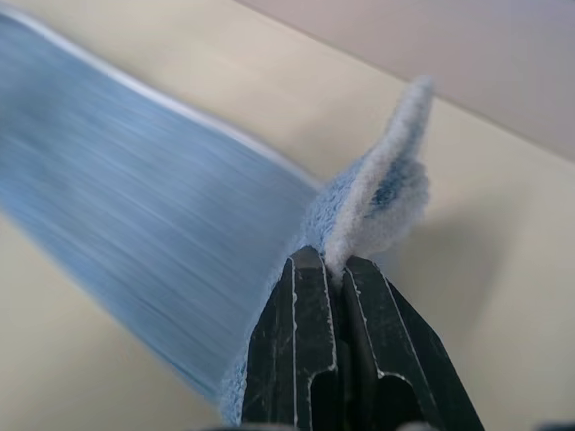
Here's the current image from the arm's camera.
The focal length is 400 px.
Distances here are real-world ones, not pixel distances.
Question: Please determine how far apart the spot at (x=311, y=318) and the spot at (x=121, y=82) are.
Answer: About 0.256 m.

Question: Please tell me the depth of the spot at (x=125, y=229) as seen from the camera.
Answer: About 0.210 m.

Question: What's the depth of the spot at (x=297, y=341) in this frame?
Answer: About 0.061 m.

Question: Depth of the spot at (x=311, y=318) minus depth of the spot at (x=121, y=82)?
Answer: About -0.202 m.

